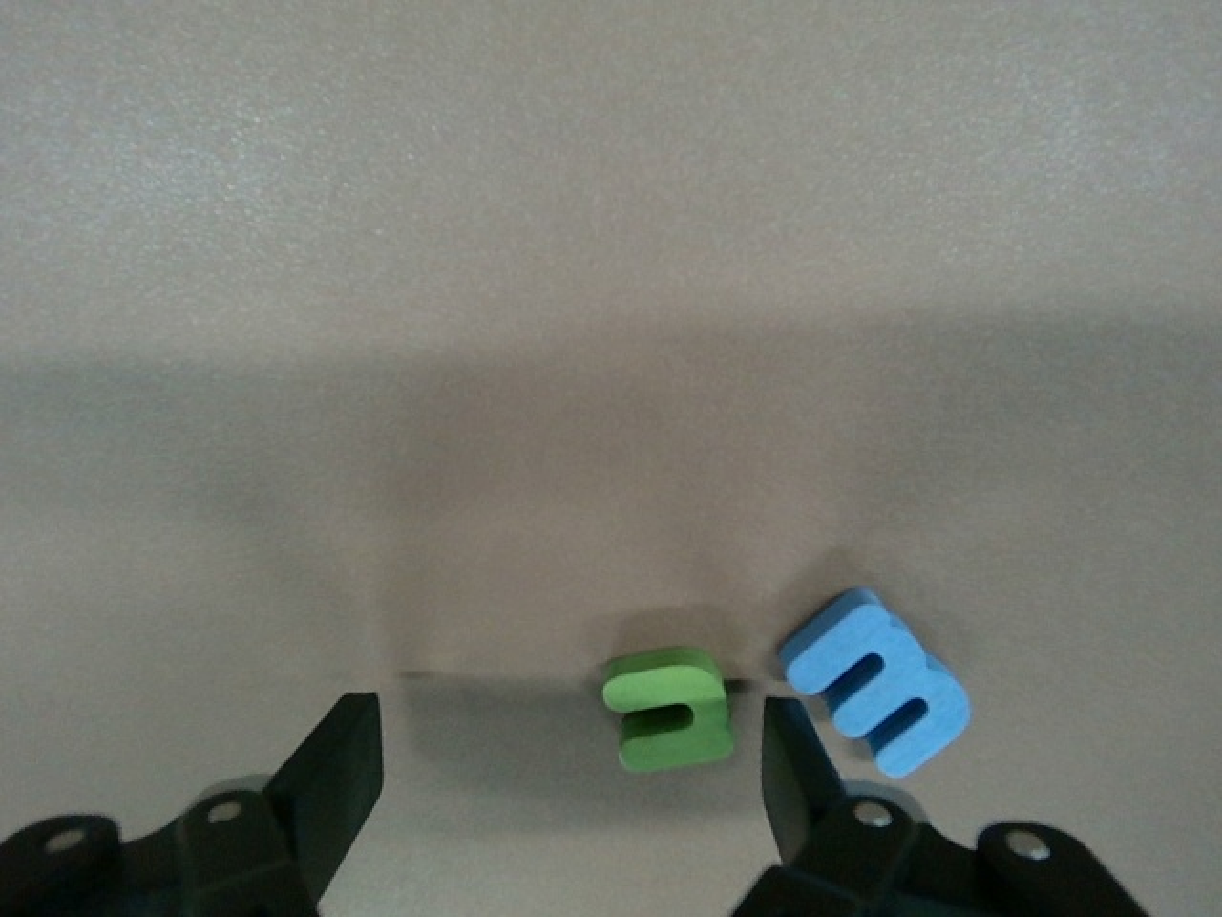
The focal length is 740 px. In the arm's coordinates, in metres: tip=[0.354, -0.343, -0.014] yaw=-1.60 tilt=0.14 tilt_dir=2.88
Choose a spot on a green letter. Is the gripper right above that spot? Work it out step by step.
Green letter: pixel (671, 705)
Where the gripper would land: (570, 746)
Offset right in the picture ≈ 0.023 m
Offset up in the picture ≈ 0.013 m
Picture right, in the arm's axes = (cos(yaw), sin(yaw)) = (cos(-1.60), sin(-1.60)) = (-0.029, -1.000)
Picture up, in the arm's axes = (-sin(yaw), cos(yaw)) = (1.000, -0.029)
Move = offset right * picture right + offset up * picture up = 0.023 * (-0.029, -1.000) + 0.013 * (1.000, -0.029) = (0.012, -0.023) m
Target = tip + move = (0.354, -0.343) + (0.012, -0.023) = (0.366, -0.366) m
Distance to move = sqrt(0.012^2 + (-0.023)^2) = 0.026 m
Lined up (within 0.02 m)? 0.026 >= 0.02, so no
